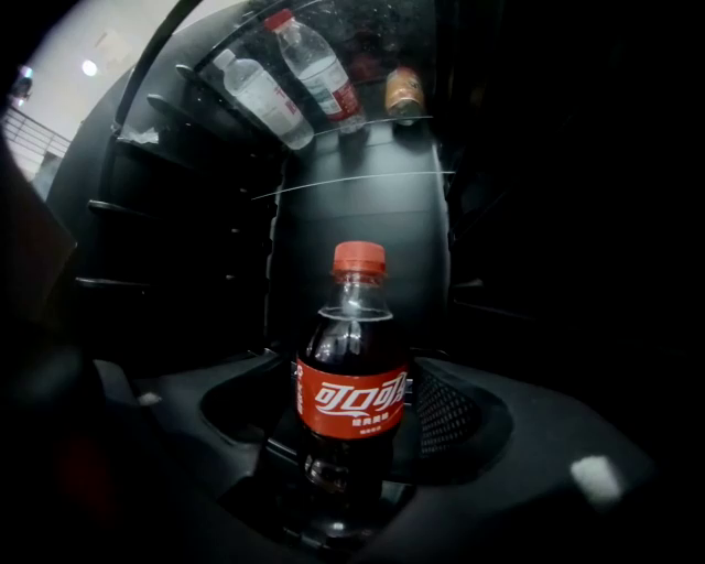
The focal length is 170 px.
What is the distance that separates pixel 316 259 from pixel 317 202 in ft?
0.320

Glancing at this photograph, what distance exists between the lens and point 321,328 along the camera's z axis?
0.241 feet

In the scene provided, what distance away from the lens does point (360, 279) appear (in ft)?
0.292

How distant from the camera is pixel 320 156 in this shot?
0.268 m

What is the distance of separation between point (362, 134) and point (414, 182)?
0.460 feet

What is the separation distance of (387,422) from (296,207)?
30.2cm

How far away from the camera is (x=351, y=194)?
24.4 centimetres

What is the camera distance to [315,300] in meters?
0.248

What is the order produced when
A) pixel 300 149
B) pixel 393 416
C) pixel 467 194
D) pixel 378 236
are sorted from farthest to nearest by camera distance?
pixel 300 149 > pixel 378 236 > pixel 467 194 > pixel 393 416

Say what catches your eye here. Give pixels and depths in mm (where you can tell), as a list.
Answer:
- soda bottle [349, 386]: 59 mm
- can [403, 94]

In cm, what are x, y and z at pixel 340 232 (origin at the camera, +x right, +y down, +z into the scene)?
(-1.3, -6.6, 24.6)

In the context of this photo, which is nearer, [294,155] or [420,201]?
[420,201]

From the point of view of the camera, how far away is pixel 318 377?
0.062m

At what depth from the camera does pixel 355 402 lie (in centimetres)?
5.9

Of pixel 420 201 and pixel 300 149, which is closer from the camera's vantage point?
pixel 420 201

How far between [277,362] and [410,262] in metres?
0.188

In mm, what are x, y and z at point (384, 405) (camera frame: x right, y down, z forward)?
(16, 57, 62)

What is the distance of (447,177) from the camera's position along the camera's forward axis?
18.1 centimetres
